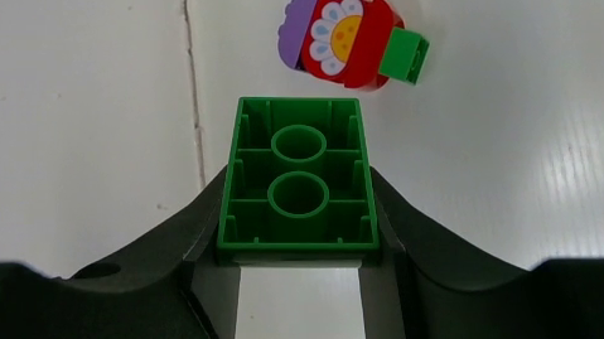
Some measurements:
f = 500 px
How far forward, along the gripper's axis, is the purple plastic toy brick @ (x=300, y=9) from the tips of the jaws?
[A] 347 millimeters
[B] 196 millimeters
[B] 196 millimeters
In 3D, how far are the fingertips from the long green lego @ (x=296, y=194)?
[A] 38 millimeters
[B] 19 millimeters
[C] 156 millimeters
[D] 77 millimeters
[A] 38 millimeters
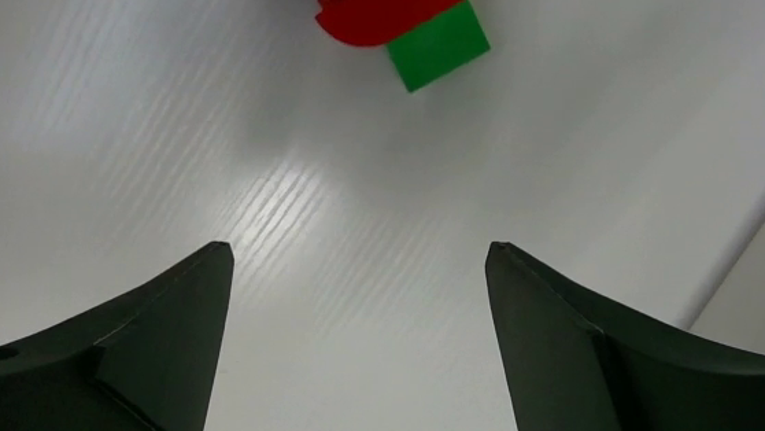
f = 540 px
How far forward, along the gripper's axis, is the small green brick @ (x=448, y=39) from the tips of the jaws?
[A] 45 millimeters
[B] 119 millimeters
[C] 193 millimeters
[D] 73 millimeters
[D] 73 millimeters
